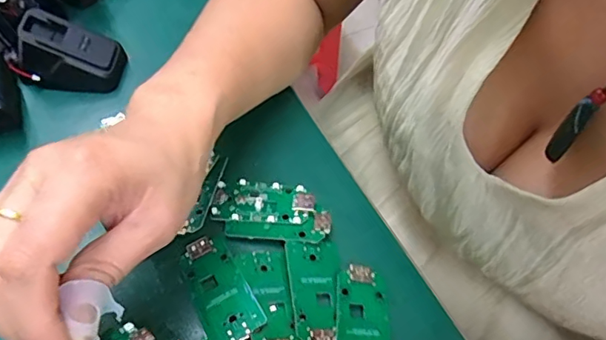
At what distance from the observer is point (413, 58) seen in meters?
0.253

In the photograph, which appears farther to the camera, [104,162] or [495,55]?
[495,55]

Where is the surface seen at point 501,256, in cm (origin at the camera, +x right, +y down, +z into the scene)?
(9.7, 4.3, 24.7)

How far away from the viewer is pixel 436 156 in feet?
0.803

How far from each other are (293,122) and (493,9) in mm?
169

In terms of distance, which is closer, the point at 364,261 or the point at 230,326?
the point at 230,326

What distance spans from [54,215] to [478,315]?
254mm

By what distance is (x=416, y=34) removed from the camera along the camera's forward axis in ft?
0.813

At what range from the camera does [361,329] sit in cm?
27.8

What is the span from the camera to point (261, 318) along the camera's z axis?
0.265 metres

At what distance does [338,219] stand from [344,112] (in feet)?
0.360

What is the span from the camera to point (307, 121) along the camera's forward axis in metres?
0.351

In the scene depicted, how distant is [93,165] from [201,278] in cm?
12.1

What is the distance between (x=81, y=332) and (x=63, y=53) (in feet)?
0.722

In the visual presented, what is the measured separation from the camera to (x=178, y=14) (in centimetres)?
40.2

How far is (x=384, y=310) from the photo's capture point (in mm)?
284

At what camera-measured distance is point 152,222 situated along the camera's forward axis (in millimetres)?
202

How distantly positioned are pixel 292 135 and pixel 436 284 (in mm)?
137

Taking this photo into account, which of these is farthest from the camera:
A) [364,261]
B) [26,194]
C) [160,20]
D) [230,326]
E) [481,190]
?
[160,20]

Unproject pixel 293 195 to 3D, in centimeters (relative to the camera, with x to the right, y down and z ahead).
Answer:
(-0.6, 1.6, 31.6)

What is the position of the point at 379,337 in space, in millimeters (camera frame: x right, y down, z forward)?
(42, 92, 275)

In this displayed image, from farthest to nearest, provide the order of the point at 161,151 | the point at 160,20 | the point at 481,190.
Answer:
the point at 160,20 → the point at 481,190 → the point at 161,151
